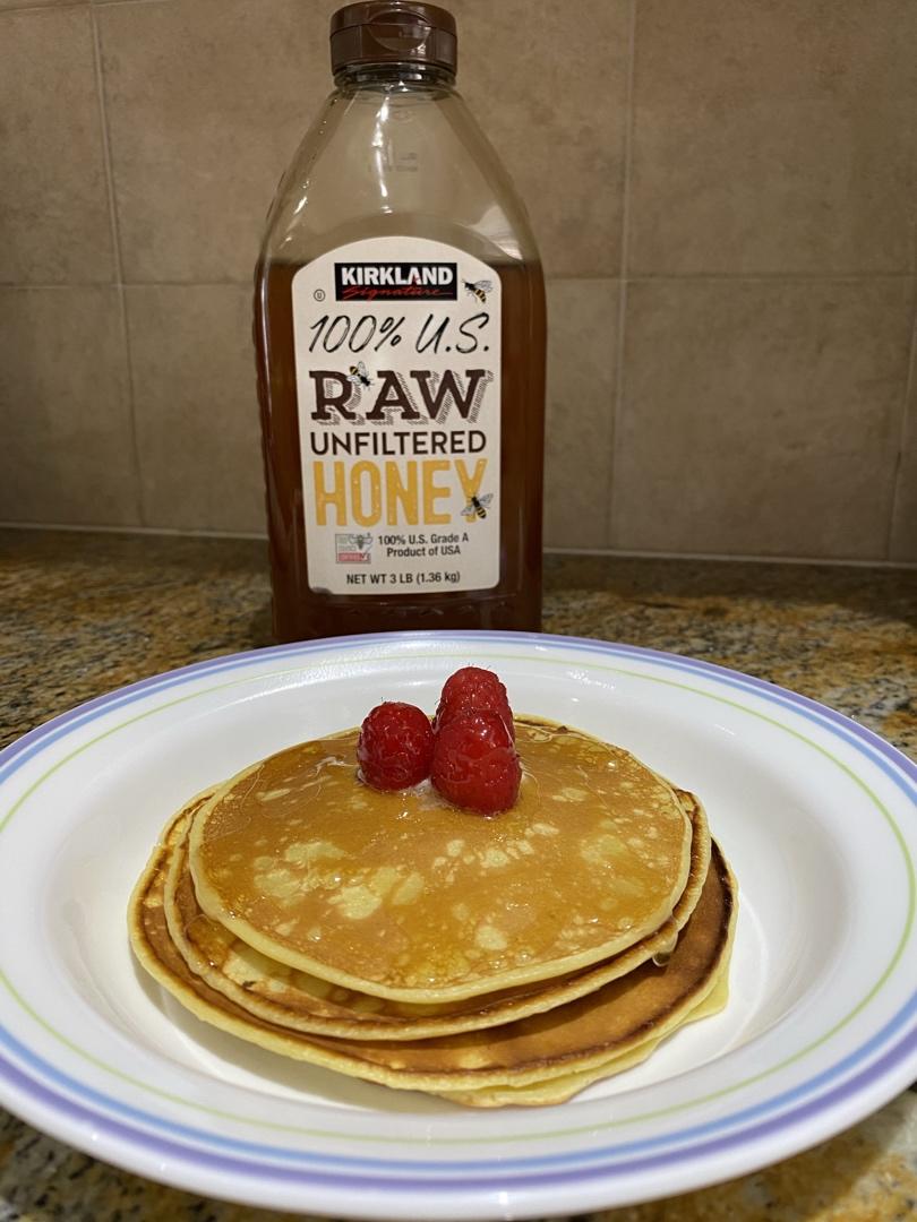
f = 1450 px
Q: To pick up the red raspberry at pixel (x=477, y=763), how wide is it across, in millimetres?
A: Looks like 23 mm.
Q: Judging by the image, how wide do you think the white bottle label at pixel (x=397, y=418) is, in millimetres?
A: Close to 67 mm.
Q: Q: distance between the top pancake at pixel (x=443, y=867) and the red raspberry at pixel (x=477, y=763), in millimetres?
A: About 30 mm, straight-line.
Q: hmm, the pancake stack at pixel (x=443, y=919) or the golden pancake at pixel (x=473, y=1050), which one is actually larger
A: The pancake stack, at its longest.
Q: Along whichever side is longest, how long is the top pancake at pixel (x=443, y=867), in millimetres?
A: It measures roughly 123 mm.
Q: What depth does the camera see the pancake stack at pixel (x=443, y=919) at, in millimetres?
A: Depth: 342 mm.
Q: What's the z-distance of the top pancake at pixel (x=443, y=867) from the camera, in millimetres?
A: 357 mm or so.
